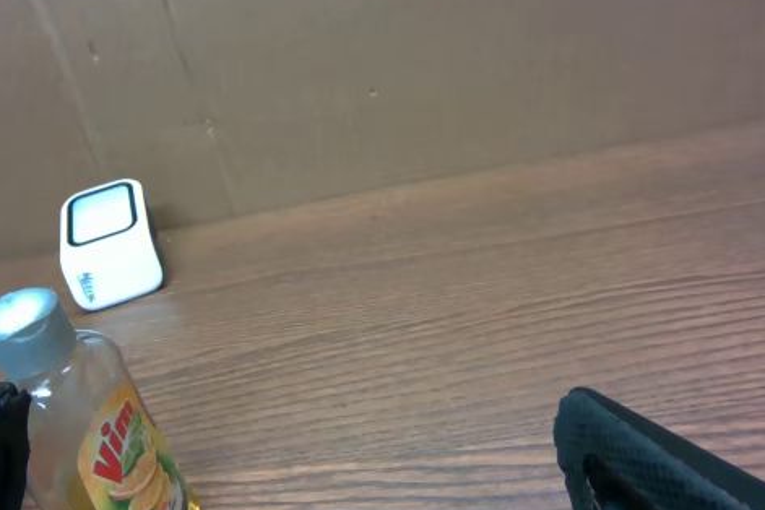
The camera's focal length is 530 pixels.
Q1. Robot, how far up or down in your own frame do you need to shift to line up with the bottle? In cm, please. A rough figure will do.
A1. 12 down

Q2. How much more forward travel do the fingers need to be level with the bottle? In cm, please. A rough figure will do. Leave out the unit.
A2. 9

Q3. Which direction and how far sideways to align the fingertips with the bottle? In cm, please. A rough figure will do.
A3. 9 left

